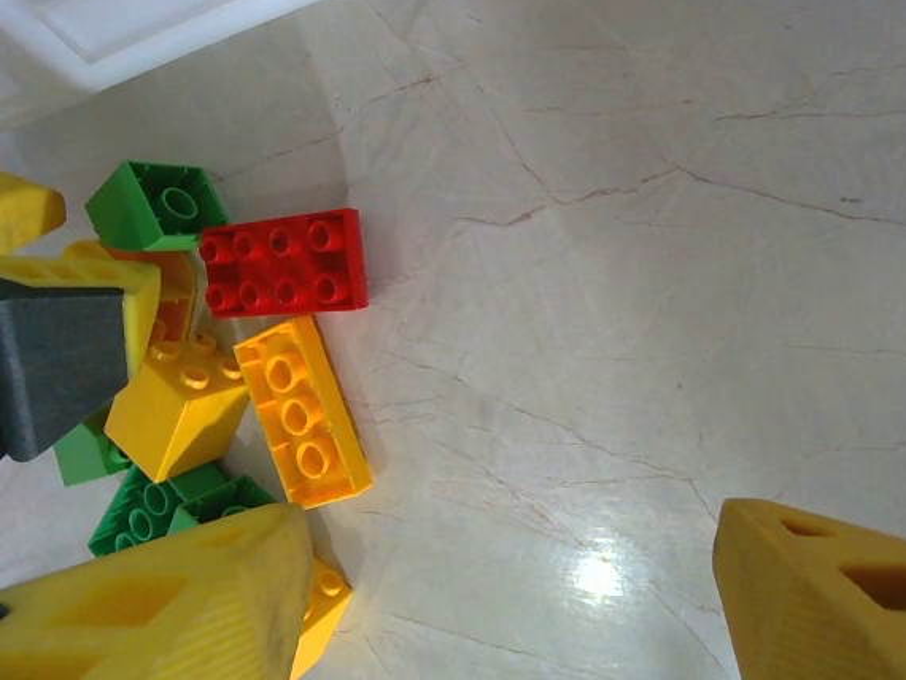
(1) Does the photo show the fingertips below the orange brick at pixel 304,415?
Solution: Yes.
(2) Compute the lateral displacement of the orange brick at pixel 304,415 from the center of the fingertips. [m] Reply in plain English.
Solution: The left-right offset of the orange brick at pixel 304,415 with respect to the end effector is 0.072m to the left.
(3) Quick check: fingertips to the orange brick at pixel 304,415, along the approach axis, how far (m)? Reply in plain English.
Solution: Along the tool axis, the orange brick at pixel 304,415 sits beyond the tool tip by 0.114m.
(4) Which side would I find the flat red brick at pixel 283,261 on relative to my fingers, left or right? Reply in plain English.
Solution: Measured against the claw, the flat red brick at pixel 283,261 lies left.
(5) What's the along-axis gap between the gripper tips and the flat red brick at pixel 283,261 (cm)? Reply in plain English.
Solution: The flat red brick at pixel 283,261 lies ahead of the gripper tips, along the gripper axis, by 11.9cm.
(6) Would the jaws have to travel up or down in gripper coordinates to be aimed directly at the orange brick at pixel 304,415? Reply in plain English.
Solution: In the end effector's frame, the vertical direction toward the orange brick at pixel 304,415 is down.
